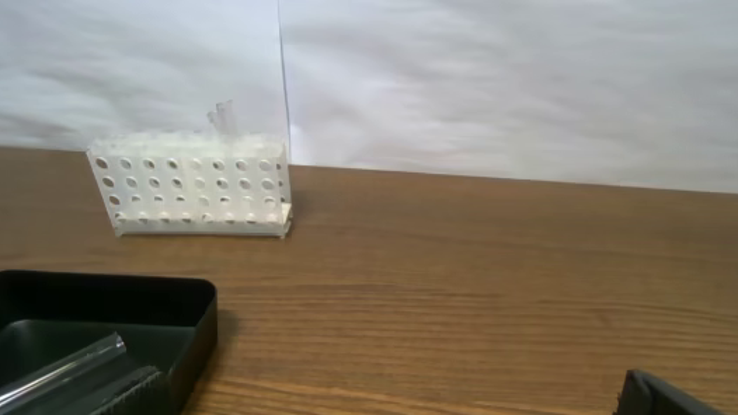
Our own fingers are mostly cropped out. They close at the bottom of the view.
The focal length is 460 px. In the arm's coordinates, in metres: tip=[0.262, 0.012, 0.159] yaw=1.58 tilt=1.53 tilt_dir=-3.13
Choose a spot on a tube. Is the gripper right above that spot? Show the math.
Tube: pixel (38, 379)
Where the gripper would land: below the picture
Error right in the picture ≈ -0.238 m
Error up in the picture ≈ 0.147 m
Picture right, in the arm's axes = (cos(yaw), sin(yaw)) = (cos(1.58), sin(1.58)) = (-0.009, 1.000)
Picture up, in the arm's axes = (-sin(yaw), cos(yaw)) = (-1.000, -0.009)
Move = error right × picture right + error up × picture up = -0.238 × (-0.009, 1.000) + 0.147 × (-1.000, -0.009) = (-0.145, -0.239) m
Goal = tip + move = (0.262, 0.012) + (-0.145, -0.239) = (0.117, -0.227) m
Length of the move = √((-0.145)² + (-0.239)²) = 0.280 m
Lined up (within 0.02 m)? 0.280 ≥ 0.02, so no
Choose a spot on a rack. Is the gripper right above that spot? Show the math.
Rack: pixel (194, 188)
Where the gripper would land: below the picture
Error right in the picture ≈ -0.203 m
Error up in the picture ≈ 0.355 m
Picture right, in the arm's axes = (cos(yaw), sin(yaw)) = (cos(1.58), sin(1.58)) = (-0.009, 1.000)
Picture up, in the arm's axes = (-sin(yaw), cos(yaw)) = (-1.000, -0.009)
Move = error right × picture right + error up × picture up = -0.203 × (-0.009, 1.000) + 0.355 × (-1.000, -0.009) = (-0.353, -0.206) m
Goal = tip + move = (0.262, 0.012) + (-0.353, -0.206) = (-0.091, -0.194) m
Length of the move = √((-0.353)² + (-0.206)²) = 0.409 m
Lined up (within 0.02 m)? 0.409 ≥ 0.02, so no
